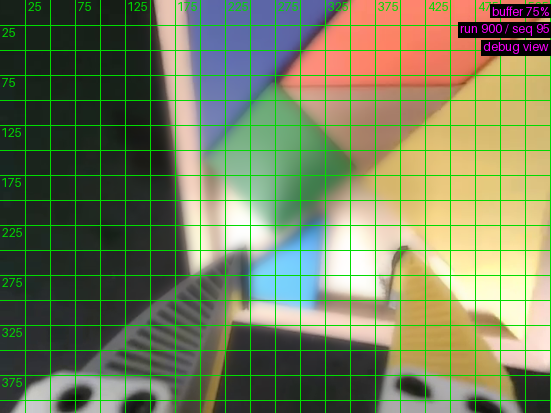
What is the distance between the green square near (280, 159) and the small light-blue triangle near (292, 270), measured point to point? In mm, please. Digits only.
40
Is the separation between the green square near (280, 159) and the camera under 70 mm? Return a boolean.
false
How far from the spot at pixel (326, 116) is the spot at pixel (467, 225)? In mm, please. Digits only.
54
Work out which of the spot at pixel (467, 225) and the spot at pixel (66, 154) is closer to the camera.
spot at pixel (467, 225)
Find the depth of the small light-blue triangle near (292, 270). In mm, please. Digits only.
140
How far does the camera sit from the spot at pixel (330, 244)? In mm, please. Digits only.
136
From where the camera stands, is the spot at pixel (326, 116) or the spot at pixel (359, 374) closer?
spot at pixel (326, 116)
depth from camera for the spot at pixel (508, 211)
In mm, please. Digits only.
114
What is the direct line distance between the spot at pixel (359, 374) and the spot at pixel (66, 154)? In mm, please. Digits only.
143
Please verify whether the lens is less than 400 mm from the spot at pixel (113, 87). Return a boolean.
true
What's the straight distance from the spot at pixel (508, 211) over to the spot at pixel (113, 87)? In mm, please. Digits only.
136
